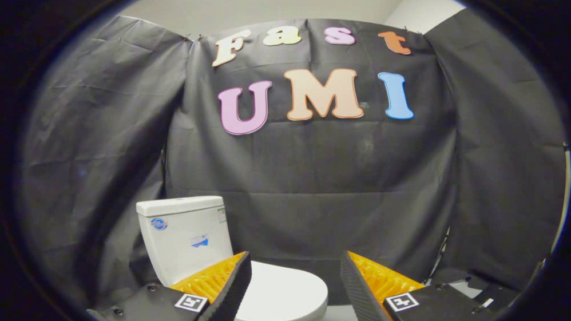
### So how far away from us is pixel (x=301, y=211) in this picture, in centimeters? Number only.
79.2

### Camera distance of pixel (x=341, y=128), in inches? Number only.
30.7

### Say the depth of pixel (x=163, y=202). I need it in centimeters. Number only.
48.7

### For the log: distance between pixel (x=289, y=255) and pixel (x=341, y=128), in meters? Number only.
0.710

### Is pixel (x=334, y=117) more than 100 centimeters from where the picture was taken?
no

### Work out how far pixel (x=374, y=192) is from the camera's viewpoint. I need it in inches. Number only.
29.8

